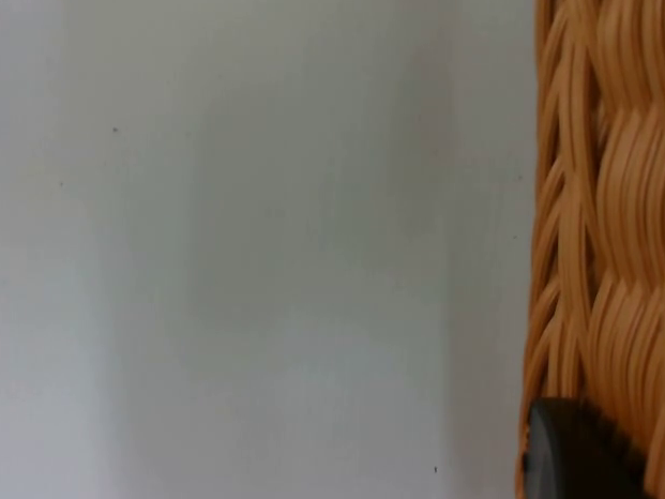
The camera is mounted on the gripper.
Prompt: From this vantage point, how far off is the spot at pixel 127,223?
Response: about 18.9 cm

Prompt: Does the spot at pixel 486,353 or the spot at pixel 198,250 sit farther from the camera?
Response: the spot at pixel 486,353

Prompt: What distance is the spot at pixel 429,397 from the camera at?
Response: about 24.2 cm

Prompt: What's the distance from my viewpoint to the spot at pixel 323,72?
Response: about 20.8 cm

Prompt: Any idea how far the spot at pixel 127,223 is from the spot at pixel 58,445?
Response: about 6.6 cm

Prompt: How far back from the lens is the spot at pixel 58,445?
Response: about 18.8 cm

